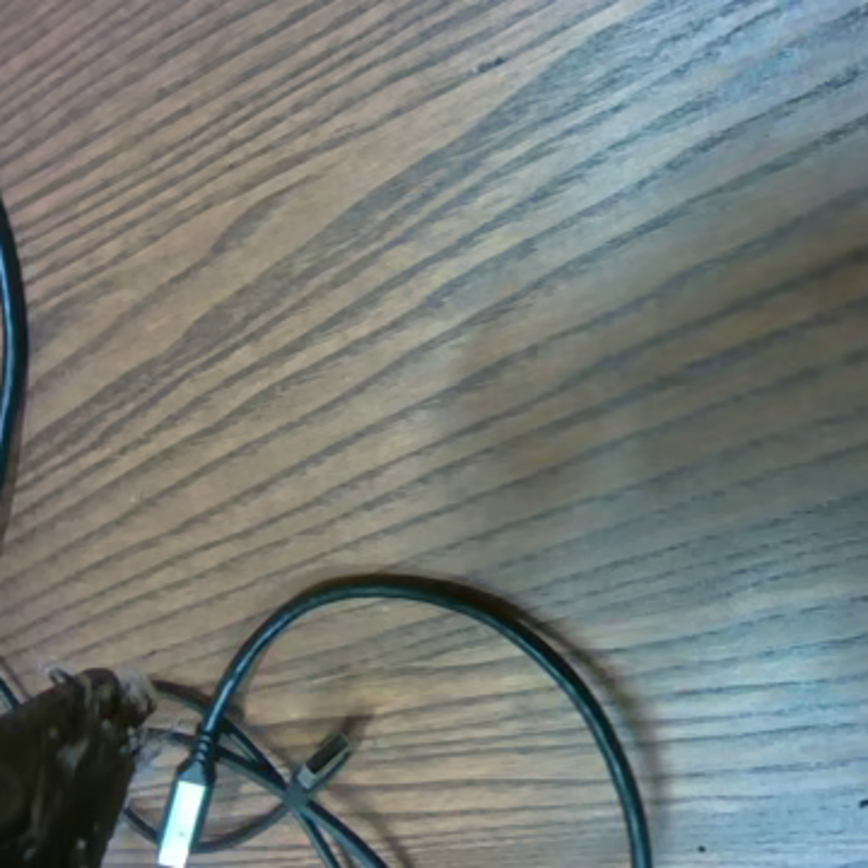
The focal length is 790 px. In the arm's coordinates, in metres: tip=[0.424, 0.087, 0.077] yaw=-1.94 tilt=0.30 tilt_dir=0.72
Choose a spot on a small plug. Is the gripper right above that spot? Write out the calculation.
Small plug: pixel (191, 784)
Going straight down, the gripper lands at: (631, 484)
Gap right in the image ≈ -0.121 m
Gap up in the image ≈ -0.101 m
Image right, in the arm's axes = (cos(yaw), sin(yaw)) = (cos(-1.94), sin(-1.94)) = (-0.361, -0.933)
Image up, in the arm's axes = (-sin(yaw), cos(yaw)) = (0.933, -0.361)
Move = gap right · image right + gap up · image up = -0.121 · (-0.361, -0.933) + (-0.101) · (0.933, -0.361) = (-0.051, 0.149) m
New position = tip + move = (0.424, 0.087) + (-0.051, 0.149) = (0.373, 0.236) m
Length of the move = √((-0.051)² + 0.149²) = 0.157 m
Lined up (within 0.02 m)? 0.157 ≥ 0.02, so no
